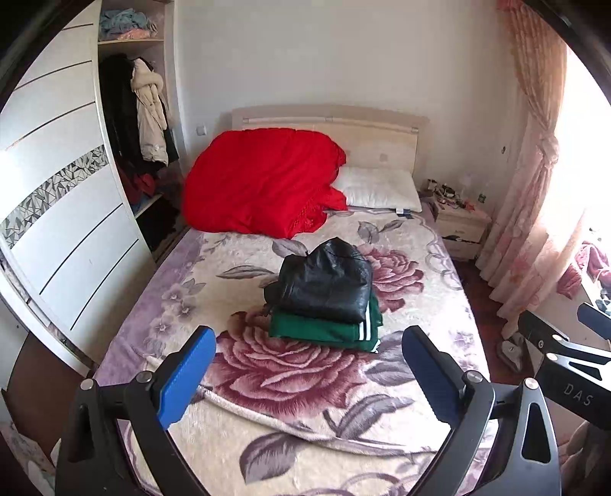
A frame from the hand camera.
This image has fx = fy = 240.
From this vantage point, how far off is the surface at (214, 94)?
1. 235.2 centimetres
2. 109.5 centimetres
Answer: 2
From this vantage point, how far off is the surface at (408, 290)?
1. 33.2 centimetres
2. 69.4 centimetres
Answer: 2
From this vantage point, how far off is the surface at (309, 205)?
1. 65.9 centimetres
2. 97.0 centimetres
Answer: 2
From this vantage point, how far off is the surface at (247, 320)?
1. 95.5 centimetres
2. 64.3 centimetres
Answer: 2
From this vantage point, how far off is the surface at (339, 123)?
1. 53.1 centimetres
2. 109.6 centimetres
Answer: 2
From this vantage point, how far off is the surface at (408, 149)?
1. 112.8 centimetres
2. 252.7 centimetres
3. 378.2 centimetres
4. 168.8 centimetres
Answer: 1
